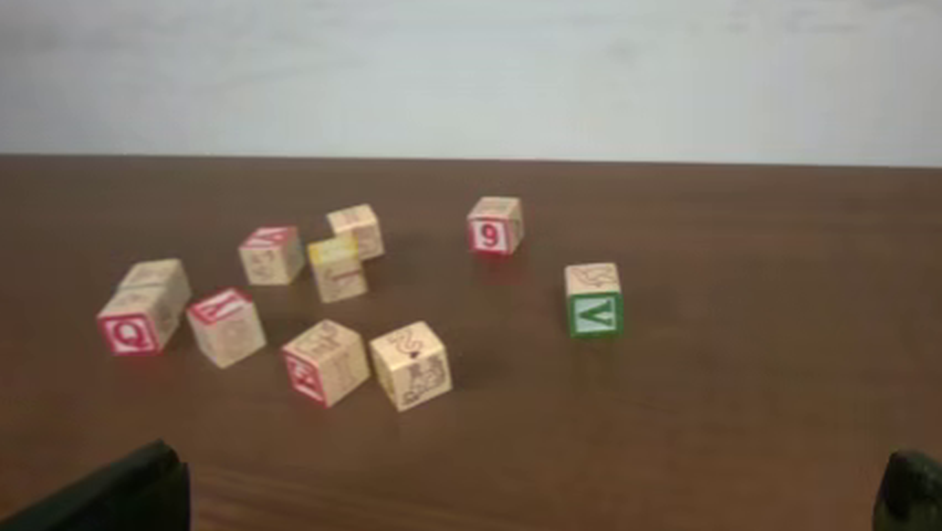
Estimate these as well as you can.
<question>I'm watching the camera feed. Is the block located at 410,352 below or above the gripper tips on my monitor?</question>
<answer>above</answer>
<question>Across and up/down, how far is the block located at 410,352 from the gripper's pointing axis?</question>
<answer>left by 6.2cm; down by 14.1cm</answer>
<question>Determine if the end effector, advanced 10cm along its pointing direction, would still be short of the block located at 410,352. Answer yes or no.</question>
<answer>yes</answer>
